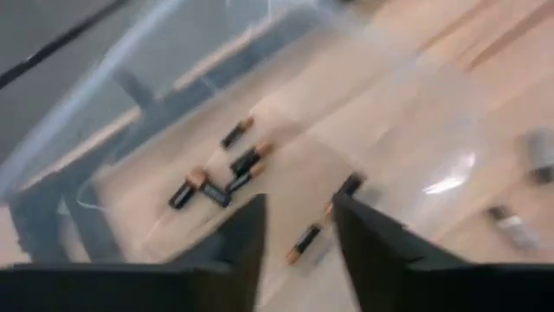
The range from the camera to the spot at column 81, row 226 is 29 centimetres.
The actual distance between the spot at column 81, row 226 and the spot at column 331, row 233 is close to 26 centimetres.
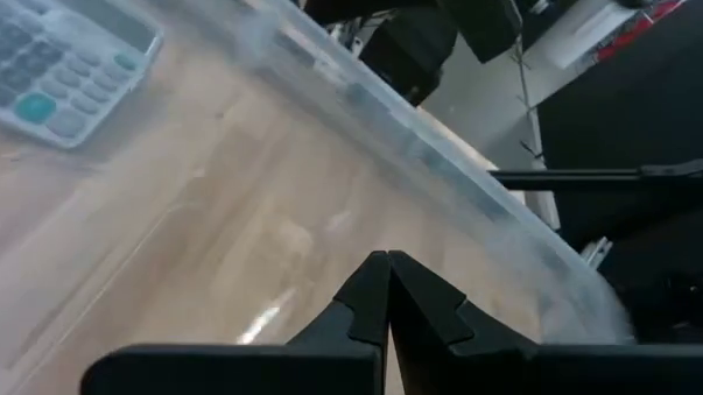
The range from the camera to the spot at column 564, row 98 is 317 centimetres.
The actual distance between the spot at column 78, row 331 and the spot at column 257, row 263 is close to 13 centimetres.
